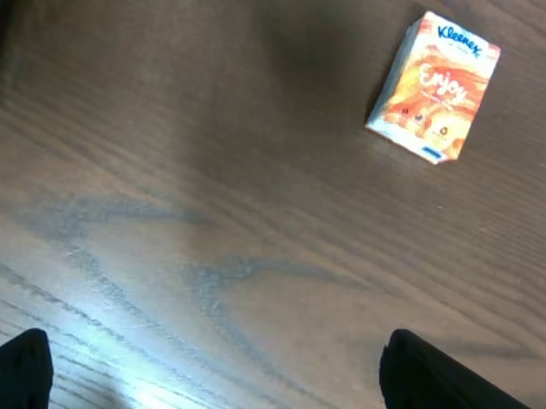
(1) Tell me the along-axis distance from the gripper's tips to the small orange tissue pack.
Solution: Approx. 17.4 cm
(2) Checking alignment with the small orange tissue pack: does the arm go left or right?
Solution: Right
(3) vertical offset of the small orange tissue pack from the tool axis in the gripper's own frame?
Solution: 0.8 cm up
